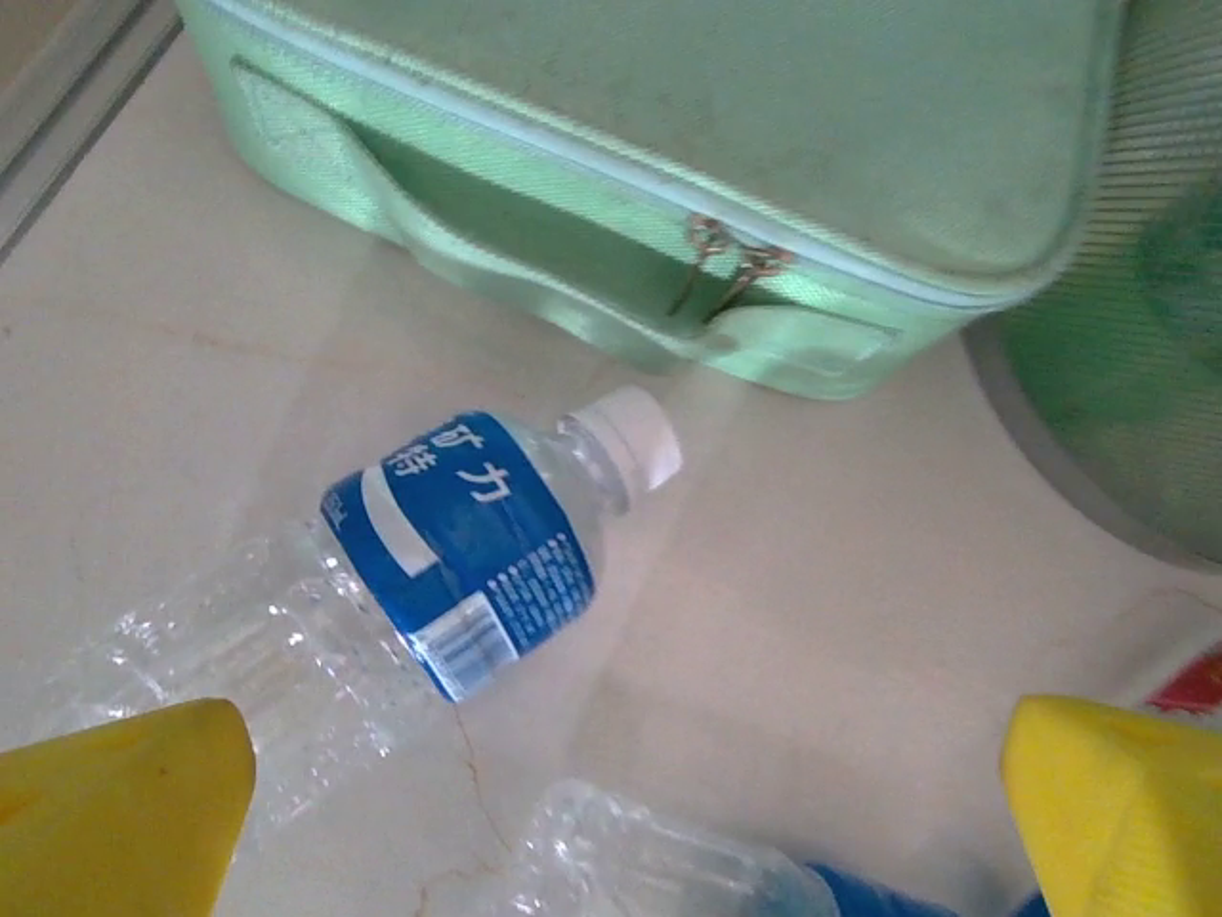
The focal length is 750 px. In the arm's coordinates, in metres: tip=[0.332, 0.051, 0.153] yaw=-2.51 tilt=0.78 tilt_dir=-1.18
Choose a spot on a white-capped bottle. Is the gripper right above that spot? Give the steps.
White-capped bottle: at (461, 545)
Going straight down, the gripper lands at: (522, 711)
Error right in the picture ≈ -0.020 m
Error up in the picture ≈ 0.037 m
Picture right, in the arm's axes = (cos(yaw), sin(yaw)) = (cos(-2.51), sin(-2.51)) = (-0.807, -0.590)
Picture up, in the arm's axes = (-sin(yaw), cos(yaw)) = (0.590, -0.807)
Move = error right * picture right + error up * picture up = -0.020 * (-0.807, -0.590) + 0.037 * (0.590, -0.807) = (0.038, -0.018) m
Goal = tip + move = (0.332, 0.051) + (0.038, -0.018) = (0.370, 0.033) m
Distance to move = sqrt(0.038^2 + (-0.018)^2) = 0.042 m
Lined up (within 0.02 m)? 0.042 >= 0.02, so no
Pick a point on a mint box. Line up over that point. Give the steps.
Mint box: at (764, 153)
Going straight down, the gripper lands at: (522, 711)
Error right in the picture ≈ 0.047 m
Error up in the picture ≈ 0.128 m
Picture right, in the arm's axes = (cos(yaw), sin(yaw)) = (cos(-2.51), sin(-2.51)) = (-0.807, -0.590)
Picture up, in the arm's axes = (-sin(yaw), cos(yaw)) = (0.590, -0.807)
Move = error right * picture right + error up * picture up = 0.047 * (-0.807, -0.590) + 0.128 * (0.590, -0.807) = (0.038, -0.131) m
Goal = tip + move = (0.332, 0.051) + (0.038, -0.131) = (0.370, -0.080) m
Distance to move = sqrt(0.038^2 + (-0.131)^2) = 0.136 m
Lined up before the move (within 0.02 m)? 0.136 >= 0.02, so no
